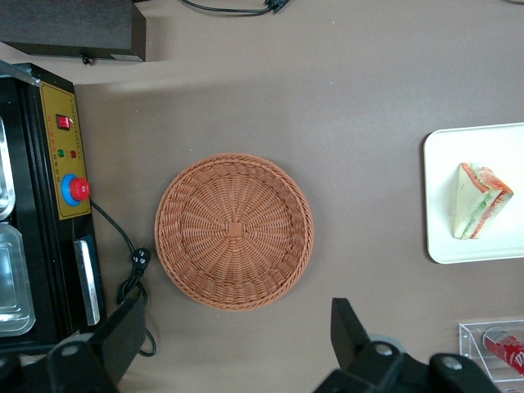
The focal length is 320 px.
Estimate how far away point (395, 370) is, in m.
0.095
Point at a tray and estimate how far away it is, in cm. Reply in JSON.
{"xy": [438, 197], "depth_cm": 62.5}
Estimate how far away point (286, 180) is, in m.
0.571
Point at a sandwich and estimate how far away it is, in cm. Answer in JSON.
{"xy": [479, 199], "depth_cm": 54.4}
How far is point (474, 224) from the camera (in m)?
0.589
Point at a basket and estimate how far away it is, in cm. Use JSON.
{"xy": [235, 232], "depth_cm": 62.1}
